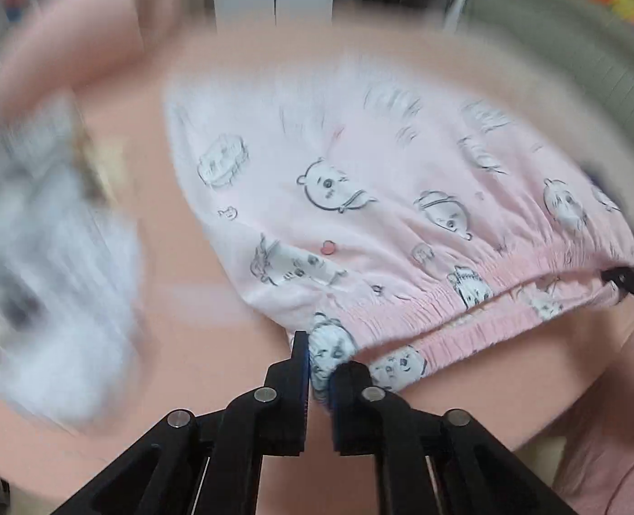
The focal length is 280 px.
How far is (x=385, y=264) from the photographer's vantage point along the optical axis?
12.2 cm

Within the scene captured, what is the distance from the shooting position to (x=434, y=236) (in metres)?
0.126

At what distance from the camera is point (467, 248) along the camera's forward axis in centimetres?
12.5

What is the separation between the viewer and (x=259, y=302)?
4.78 inches

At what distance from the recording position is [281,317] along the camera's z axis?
0.119 metres

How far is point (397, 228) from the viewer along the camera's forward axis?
12.6 cm
